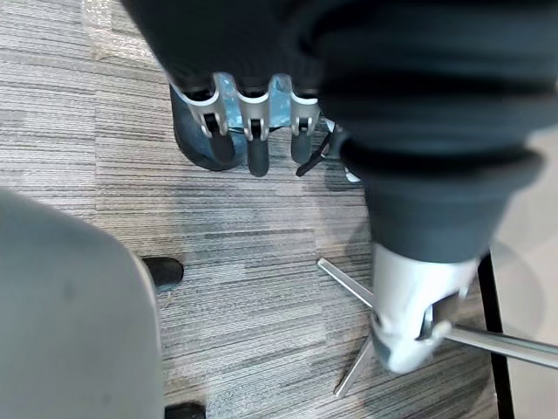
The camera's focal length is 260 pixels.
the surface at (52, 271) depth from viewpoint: 13.6 centimeters
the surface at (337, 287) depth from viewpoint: 67.8 centimeters
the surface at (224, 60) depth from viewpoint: 6.7 centimeters
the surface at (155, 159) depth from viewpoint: 54.6 centimeters
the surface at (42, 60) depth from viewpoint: 49.1 centimeters
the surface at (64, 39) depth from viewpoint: 51.1 centimeters
